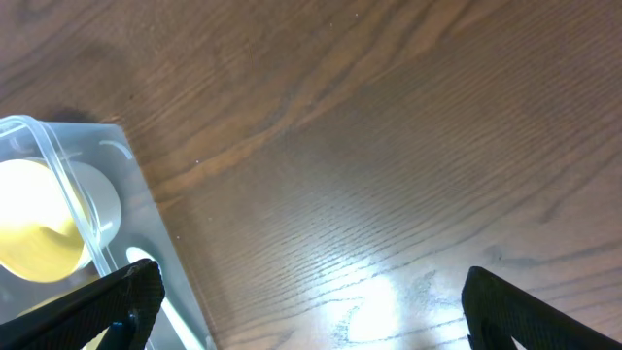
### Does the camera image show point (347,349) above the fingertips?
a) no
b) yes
a) no

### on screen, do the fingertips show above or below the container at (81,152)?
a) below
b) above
a) below

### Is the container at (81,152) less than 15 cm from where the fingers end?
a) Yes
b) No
b) No

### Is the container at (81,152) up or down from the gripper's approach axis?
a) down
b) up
a) down

